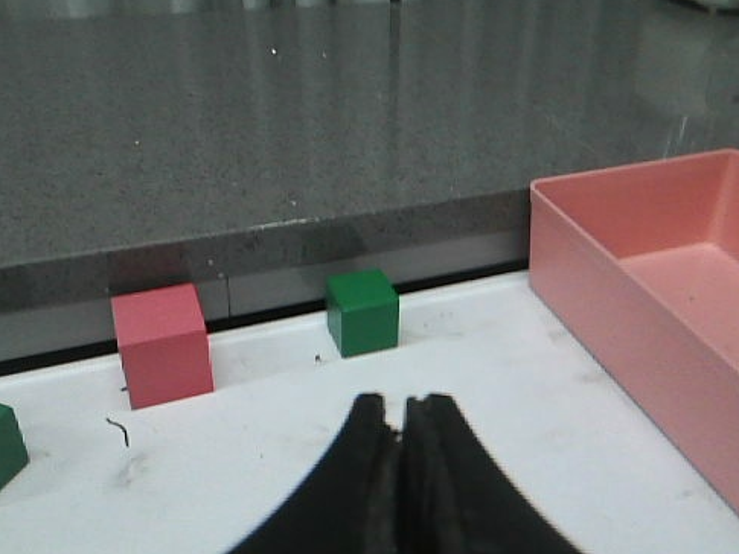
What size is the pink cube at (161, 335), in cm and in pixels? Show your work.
Actual size ~ 8.3 cm
Edge pixels: (152, 290), (174, 399)
Size in the image = sqrt((174 - 152)**2 + (399 - 290)**2) = 111 px
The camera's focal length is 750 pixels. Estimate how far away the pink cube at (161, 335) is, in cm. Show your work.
Depth = focal length * actual size / size in the image = 750 * 8.3 / 111 = 56.1 cm
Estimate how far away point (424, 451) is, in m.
0.104
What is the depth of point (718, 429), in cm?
48.6
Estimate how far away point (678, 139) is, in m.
0.769
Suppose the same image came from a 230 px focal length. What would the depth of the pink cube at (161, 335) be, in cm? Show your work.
Depth = focal length * actual size / size in the image = 230 * 8.3 / 111 = 17.2 cm
